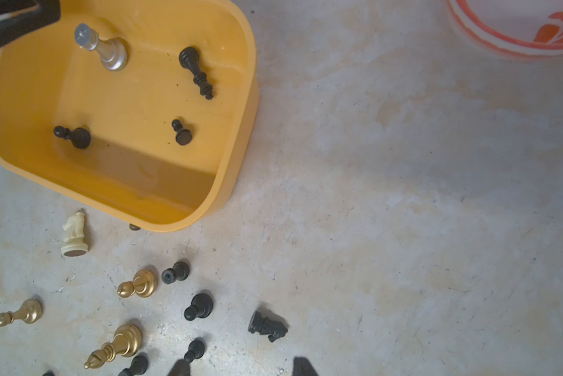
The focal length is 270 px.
The side offset from the fingertips to the small black pawn at pixel (200, 309) works out to 40 millimetres left.
The camera's distance to the small black pawn at pixel (200, 309) comes out to 242 millimetres.
